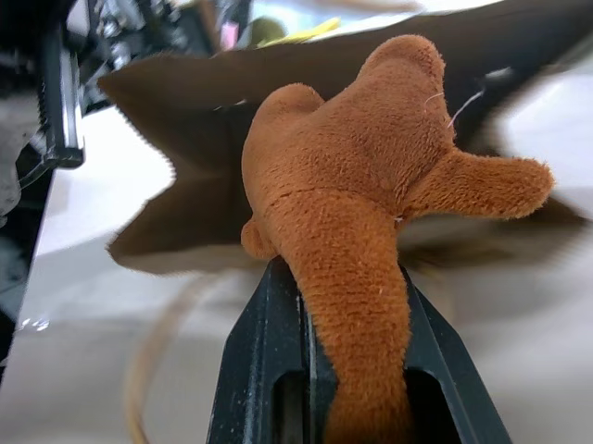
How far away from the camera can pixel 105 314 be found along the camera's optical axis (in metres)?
0.256

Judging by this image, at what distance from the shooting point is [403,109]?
7.9 cm

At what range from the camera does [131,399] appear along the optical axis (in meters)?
0.198

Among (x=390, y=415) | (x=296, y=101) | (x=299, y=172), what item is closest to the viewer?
(x=390, y=415)

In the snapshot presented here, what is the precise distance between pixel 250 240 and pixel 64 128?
73 millimetres

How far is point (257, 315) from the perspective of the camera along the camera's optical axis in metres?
0.068

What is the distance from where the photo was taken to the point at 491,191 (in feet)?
0.233

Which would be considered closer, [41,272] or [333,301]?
[333,301]

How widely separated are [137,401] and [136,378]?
0.048ft

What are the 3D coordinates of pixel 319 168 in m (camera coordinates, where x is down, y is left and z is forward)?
(-0.011, -0.006, 0.076)

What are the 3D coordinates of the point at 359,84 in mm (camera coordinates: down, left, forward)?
(-33, -16, 88)

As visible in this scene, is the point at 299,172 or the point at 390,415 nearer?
the point at 390,415

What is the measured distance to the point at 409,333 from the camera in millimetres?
61

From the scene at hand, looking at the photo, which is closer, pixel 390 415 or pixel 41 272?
pixel 390 415

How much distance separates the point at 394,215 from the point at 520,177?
0.97 inches

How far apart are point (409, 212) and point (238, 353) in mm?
44

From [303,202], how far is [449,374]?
0.039 m

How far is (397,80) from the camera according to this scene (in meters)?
0.083

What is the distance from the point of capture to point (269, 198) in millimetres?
80

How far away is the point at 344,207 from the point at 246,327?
2.9cm

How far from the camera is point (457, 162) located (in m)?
0.075

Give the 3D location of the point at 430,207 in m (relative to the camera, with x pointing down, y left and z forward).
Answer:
(-0.003, -0.028, 0.075)

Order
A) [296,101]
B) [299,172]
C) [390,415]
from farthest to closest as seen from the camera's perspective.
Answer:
[296,101]
[299,172]
[390,415]
